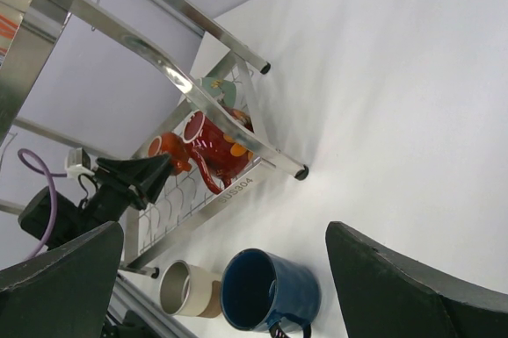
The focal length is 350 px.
the navy mug measured length (inches): 4.5
the cup at pixel (190, 290) z-depth (inches): 18.1
the navy mug grip opening (inches): 3.2
